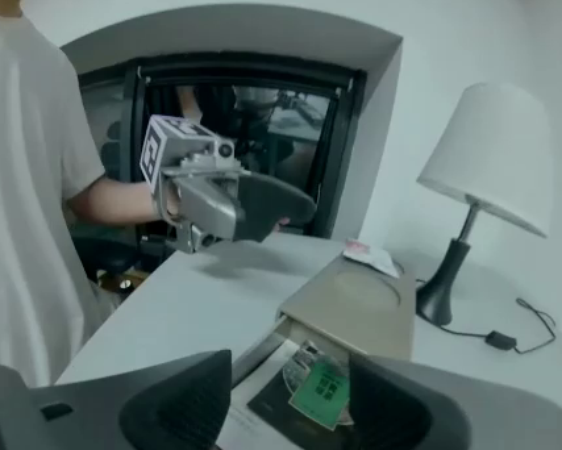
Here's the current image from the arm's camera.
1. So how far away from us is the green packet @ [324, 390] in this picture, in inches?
4.7
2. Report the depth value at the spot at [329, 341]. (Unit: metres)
0.139
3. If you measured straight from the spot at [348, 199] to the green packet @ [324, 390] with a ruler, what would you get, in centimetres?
67.1
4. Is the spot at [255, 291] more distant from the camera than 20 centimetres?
Yes
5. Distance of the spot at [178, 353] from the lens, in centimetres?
16.0
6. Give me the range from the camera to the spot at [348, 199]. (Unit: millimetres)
715
